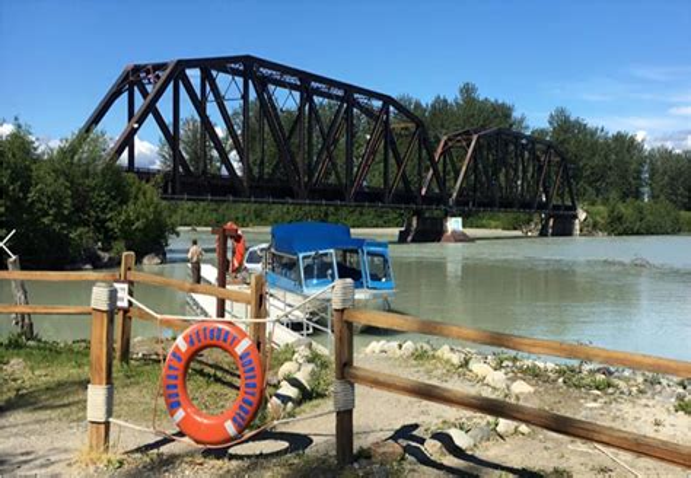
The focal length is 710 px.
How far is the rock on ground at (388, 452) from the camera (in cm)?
609.0
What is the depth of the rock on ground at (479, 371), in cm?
1037.5
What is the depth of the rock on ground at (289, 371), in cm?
953.9
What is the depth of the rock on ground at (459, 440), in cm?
657.2
